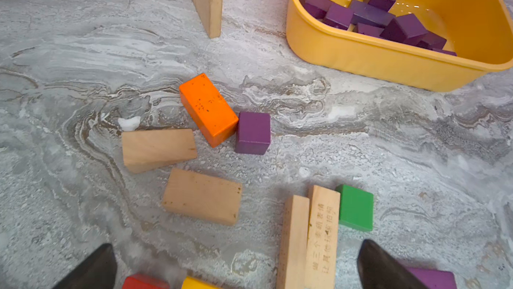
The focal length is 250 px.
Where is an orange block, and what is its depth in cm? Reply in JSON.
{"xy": [215, 117], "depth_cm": 22.5}
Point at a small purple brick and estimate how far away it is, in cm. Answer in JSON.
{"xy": [406, 29], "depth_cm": 27.4}
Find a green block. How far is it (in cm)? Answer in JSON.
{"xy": [356, 199], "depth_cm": 22.0}
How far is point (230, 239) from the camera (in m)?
0.21
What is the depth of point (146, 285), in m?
0.17
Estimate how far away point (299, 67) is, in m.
0.30
